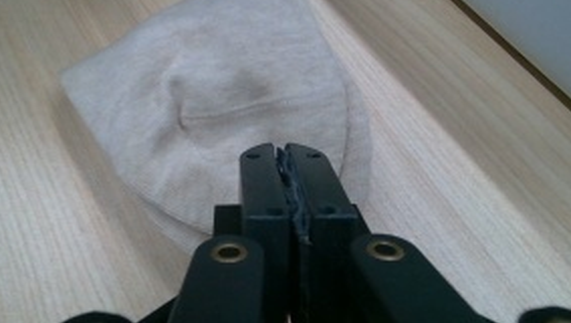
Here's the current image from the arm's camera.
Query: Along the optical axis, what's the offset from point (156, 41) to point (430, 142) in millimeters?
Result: 33 mm farther.
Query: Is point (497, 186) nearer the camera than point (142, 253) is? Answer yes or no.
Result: No
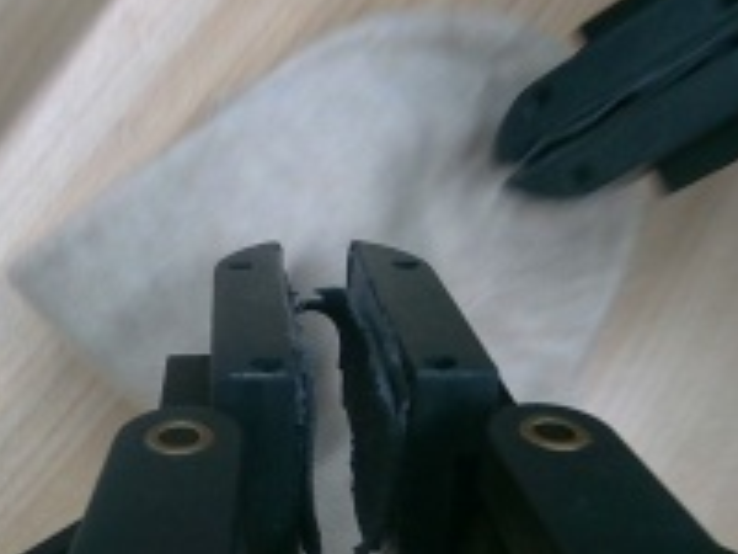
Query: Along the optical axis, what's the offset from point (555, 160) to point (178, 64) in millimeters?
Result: 30 mm farther.
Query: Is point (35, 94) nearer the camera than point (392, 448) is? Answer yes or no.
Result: No
